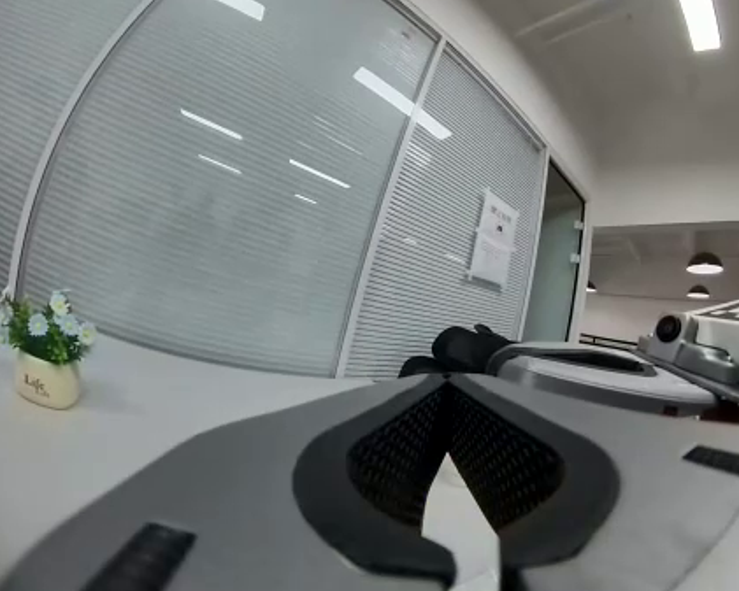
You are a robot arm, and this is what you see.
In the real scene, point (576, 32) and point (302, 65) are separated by 88.0 inches, point to point.
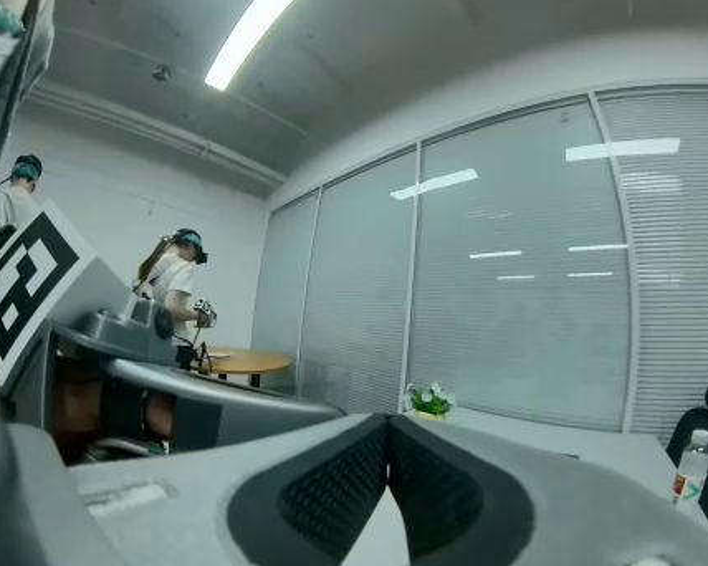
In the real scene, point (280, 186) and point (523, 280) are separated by 121.4 inches, point to point.
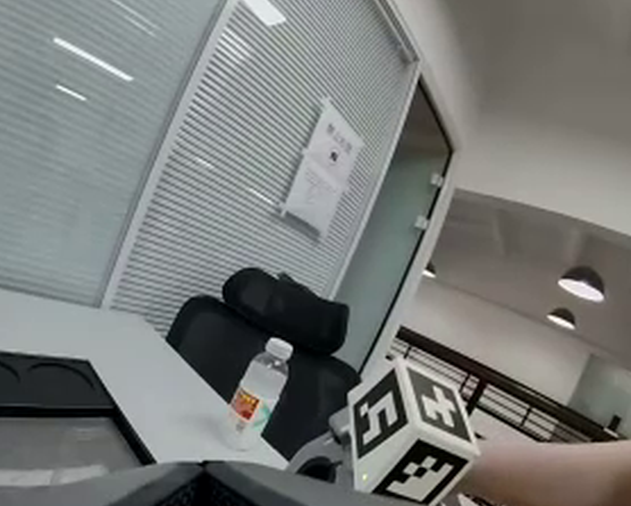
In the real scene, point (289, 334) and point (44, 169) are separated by 29.7 inches, point to point.
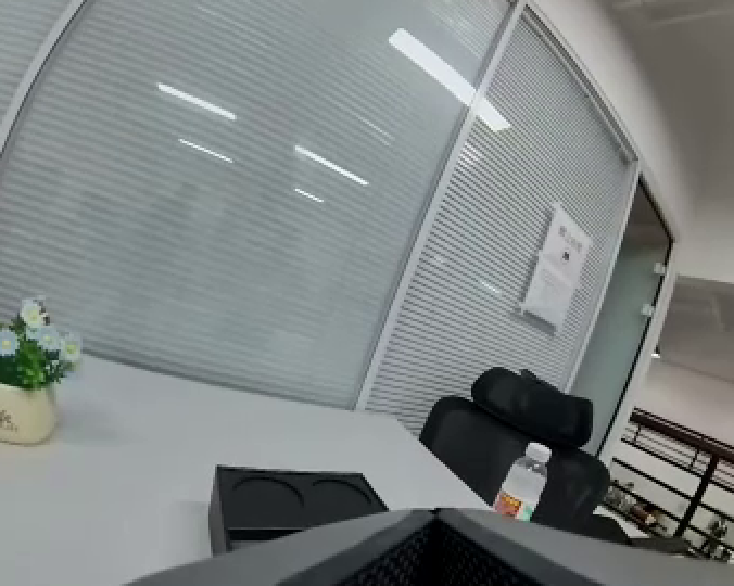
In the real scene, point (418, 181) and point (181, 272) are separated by 27.2 inches, point to point.
